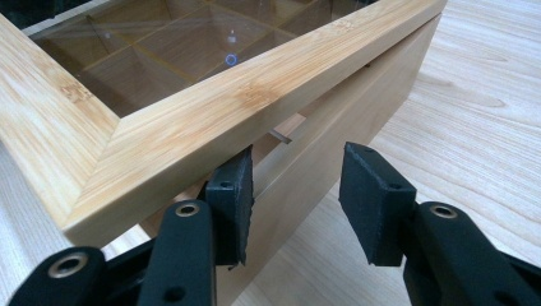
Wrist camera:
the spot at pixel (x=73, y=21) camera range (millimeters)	213
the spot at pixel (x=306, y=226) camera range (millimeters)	178
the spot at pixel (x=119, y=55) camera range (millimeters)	184
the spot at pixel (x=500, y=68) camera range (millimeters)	253
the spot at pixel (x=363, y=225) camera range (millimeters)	84
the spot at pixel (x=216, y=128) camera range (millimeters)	77
